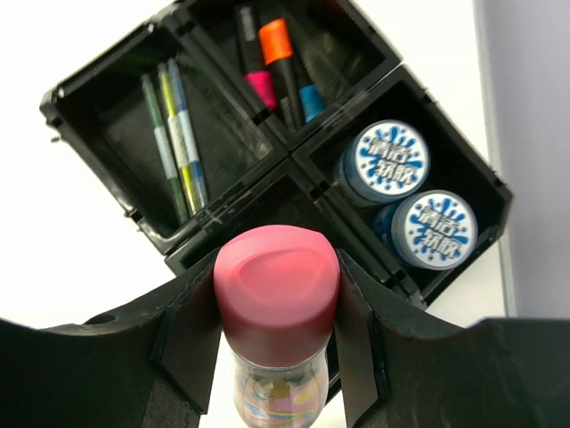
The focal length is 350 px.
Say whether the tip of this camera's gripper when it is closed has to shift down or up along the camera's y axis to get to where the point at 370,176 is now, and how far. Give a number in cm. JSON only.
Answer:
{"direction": "up", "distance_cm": 4.7}

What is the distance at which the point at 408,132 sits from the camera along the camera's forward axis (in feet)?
0.921

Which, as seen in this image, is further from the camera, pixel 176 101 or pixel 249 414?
pixel 176 101

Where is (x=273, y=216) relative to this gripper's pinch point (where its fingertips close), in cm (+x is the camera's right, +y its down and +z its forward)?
(-1.2, -1.5, 18.5)

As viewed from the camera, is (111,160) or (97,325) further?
(111,160)

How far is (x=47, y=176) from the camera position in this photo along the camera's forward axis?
0.318 m

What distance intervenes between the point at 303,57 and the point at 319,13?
0.146 feet

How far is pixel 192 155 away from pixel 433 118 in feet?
0.691

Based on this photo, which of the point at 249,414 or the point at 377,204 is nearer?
the point at 249,414

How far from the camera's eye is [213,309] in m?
0.118

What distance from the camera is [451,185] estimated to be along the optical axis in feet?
1.064

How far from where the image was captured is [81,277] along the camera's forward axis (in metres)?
0.314

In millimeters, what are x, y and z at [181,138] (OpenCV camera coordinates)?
(-103, -67, 323)

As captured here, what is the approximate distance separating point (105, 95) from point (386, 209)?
0.272 meters

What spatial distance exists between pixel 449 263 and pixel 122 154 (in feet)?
0.992

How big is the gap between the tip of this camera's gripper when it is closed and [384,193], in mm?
151

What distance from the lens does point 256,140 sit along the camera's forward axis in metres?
0.282

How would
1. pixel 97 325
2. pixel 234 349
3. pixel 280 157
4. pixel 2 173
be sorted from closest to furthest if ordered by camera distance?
pixel 97 325 < pixel 234 349 < pixel 280 157 < pixel 2 173

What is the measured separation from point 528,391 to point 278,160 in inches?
9.45

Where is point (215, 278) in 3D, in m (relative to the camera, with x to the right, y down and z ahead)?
(-0.025, 0.022, 0.114)

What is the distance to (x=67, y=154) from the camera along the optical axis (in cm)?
32.1

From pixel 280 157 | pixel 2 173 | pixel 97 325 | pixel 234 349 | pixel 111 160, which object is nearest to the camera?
pixel 97 325

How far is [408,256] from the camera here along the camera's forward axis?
27.7 cm

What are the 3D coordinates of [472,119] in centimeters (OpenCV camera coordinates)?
(19.1, -9.8, 36.8)

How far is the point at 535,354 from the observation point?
3.1 cm

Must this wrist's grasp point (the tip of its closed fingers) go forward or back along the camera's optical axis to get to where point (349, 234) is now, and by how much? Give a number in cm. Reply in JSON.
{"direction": "forward", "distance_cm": 11.4}

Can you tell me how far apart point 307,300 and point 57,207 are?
0.998 feet
